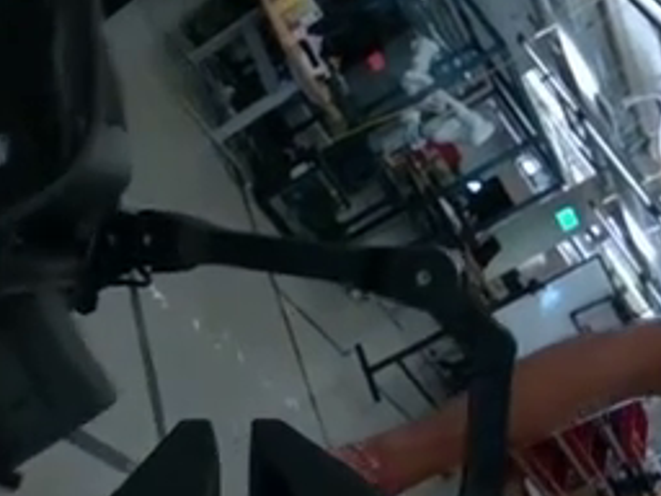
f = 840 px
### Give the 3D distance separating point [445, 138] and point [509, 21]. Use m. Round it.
0.8

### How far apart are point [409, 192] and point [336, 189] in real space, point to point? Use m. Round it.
0.4

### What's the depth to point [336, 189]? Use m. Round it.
5.4

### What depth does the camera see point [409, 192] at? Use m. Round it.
5.4

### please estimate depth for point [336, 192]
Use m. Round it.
5.4

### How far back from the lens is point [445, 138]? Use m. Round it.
5.4

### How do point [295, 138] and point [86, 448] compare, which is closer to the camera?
point [86, 448]

